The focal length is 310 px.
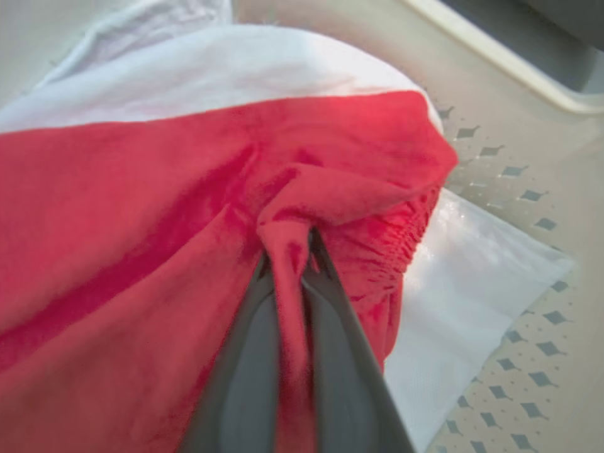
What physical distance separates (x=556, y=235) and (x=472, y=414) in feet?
0.278

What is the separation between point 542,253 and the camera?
0.130m

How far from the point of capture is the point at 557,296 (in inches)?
4.88

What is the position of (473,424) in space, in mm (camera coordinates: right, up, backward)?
(75, -86, -127)

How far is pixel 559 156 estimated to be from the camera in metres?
0.113

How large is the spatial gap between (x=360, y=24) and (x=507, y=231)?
109 mm

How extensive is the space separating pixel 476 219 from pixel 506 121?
0.047 m

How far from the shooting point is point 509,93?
11.0cm

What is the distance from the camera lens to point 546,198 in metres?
0.124

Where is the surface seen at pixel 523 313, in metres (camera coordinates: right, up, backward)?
(0.096, -0.038, -0.131)

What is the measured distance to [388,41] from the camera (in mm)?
116

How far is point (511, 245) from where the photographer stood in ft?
0.454

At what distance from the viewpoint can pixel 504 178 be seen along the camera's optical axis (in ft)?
0.430

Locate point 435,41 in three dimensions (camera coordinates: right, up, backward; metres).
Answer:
(0.047, 0.065, -0.109)

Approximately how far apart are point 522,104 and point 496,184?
3.6 centimetres

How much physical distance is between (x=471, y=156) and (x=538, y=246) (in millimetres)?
48

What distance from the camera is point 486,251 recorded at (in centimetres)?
14.3
